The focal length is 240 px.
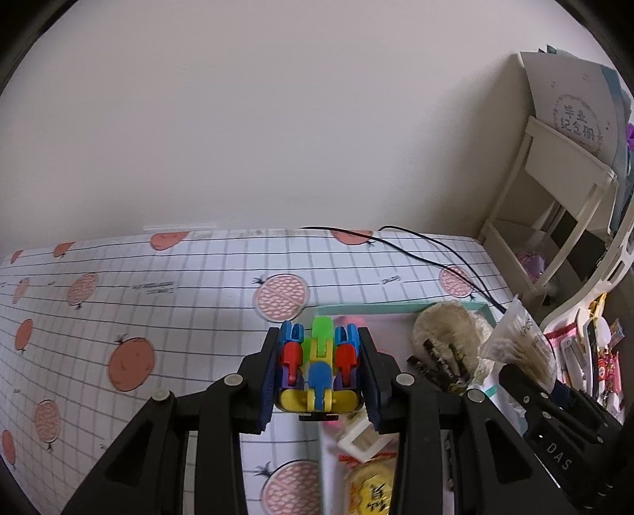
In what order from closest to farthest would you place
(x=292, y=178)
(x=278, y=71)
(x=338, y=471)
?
1. (x=338, y=471)
2. (x=278, y=71)
3. (x=292, y=178)

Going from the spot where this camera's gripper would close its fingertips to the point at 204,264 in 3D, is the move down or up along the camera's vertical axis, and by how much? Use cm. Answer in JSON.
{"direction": "up", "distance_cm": 4.7}

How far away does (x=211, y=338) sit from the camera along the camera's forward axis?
0.791 ft

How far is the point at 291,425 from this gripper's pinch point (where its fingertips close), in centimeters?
13.3

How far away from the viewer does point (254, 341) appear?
255 mm

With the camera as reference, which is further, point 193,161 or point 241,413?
point 193,161

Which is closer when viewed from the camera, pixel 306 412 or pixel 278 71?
pixel 306 412

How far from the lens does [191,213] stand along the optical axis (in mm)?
364

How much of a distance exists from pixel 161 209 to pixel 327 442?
16.07 inches

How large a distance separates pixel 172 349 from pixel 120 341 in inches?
2.63

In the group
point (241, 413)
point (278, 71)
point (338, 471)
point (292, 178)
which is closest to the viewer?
point (241, 413)

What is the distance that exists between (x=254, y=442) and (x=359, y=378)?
0.159m

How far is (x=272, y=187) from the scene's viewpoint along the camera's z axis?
1.207ft

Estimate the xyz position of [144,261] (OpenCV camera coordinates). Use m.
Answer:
(-0.240, -0.016, 0.278)

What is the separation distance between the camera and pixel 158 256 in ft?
0.960

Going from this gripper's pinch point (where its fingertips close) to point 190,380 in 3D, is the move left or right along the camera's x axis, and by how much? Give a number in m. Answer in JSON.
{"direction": "left", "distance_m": 0.124}

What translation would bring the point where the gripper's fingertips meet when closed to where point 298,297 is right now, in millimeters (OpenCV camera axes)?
(-25, -3, 190)

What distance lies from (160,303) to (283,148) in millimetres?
271

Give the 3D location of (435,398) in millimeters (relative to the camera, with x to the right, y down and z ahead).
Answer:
(37, 39, 63)

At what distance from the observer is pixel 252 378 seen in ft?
0.254

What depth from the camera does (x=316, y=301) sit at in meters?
0.324

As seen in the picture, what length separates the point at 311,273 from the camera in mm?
360

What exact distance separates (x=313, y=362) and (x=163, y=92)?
393 millimetres

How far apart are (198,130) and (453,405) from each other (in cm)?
38.9

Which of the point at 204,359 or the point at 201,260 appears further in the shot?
the point at 201,260

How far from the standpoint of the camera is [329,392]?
8.2 centimetres

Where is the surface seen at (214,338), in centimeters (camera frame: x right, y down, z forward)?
(-11.3, 7.0, 24.2)
